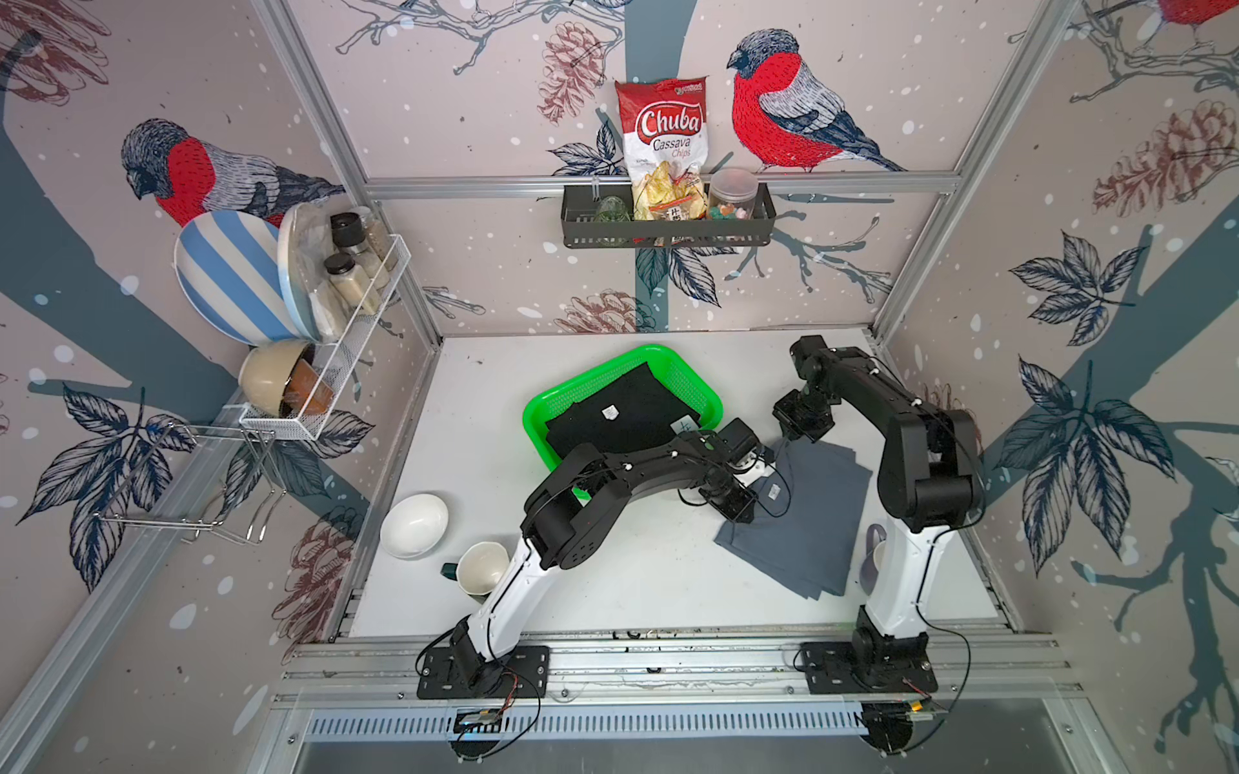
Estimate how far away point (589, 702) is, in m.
0.725
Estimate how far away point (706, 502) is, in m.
0.838
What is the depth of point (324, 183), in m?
0.866
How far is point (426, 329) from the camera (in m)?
1.219
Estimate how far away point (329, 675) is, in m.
0.757
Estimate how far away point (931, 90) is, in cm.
84.1
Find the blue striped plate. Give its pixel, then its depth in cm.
(228, 264), 65.6 cm
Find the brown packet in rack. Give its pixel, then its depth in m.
(311, 394), 0.656 m
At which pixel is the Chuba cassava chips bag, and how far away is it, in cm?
(666, 136), 80.7 cm
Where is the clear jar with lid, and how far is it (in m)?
(735, 190), 0.829 m
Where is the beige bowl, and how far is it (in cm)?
(264, 373), 60.8 cm
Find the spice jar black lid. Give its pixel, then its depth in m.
(348, 228), 0.799 m
